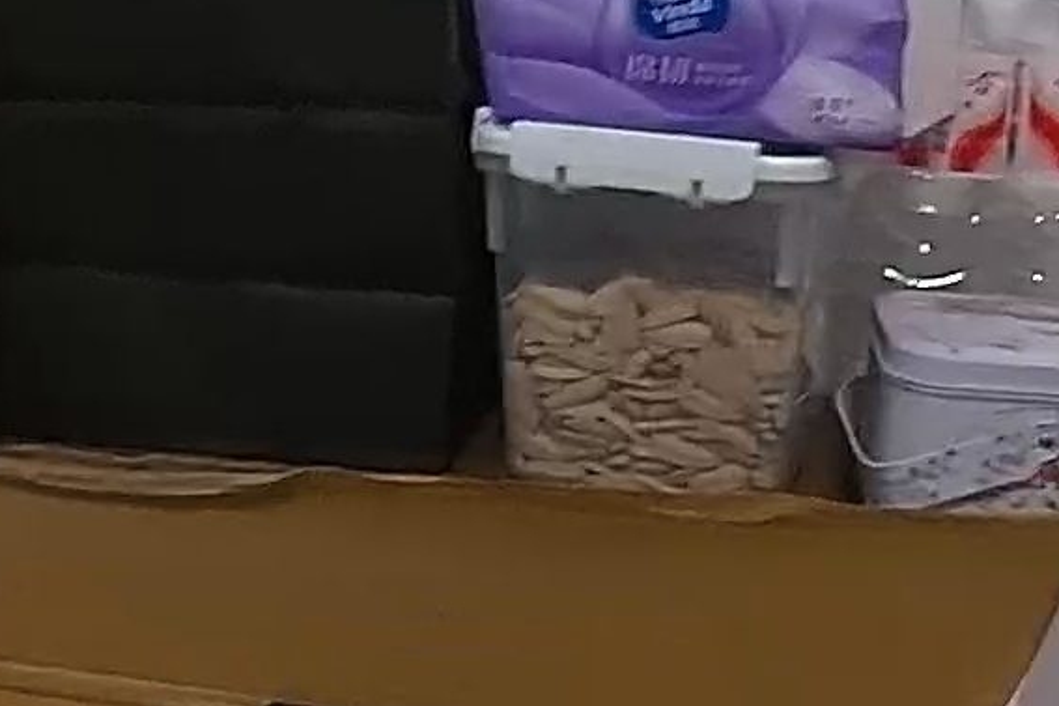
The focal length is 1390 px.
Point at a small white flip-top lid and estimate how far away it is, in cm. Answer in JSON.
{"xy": [538, 150], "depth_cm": 41.9}
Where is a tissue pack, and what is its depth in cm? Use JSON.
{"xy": [705, 15], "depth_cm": 39.3}
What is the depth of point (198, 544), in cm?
32.1
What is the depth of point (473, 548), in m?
0.311
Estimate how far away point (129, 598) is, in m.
0.329
